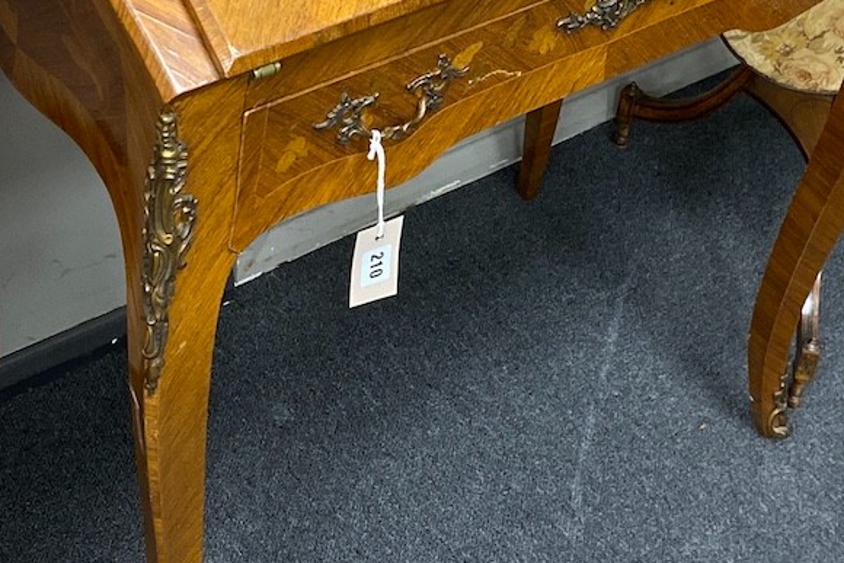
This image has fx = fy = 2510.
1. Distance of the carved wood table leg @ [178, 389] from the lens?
73 in.
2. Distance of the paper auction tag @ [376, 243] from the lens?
76 in.
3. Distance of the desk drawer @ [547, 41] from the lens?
77 in.
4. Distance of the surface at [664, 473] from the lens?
99 in.
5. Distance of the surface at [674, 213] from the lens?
112 in.
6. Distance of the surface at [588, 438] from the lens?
100 in.
